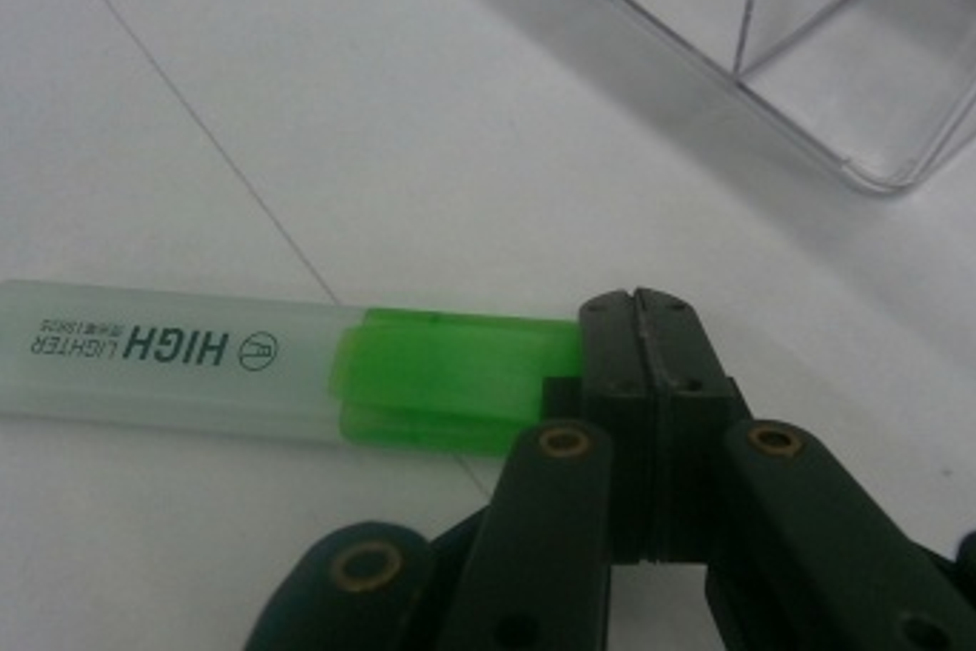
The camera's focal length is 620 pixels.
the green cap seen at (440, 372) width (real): 2.3 cm
